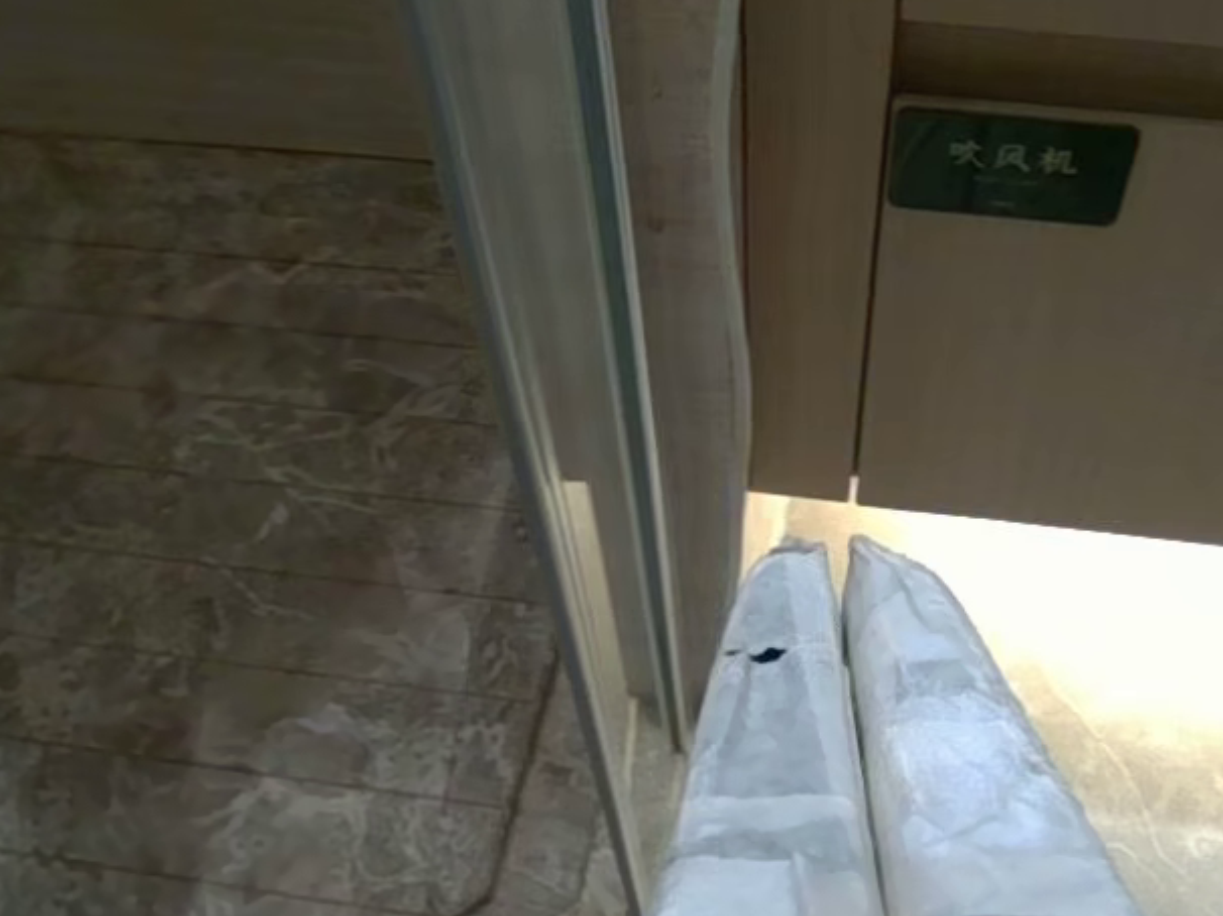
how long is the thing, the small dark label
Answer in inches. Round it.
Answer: About 4 inches
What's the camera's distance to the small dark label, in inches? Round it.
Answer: About 20 inches
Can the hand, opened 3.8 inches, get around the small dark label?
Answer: Yes
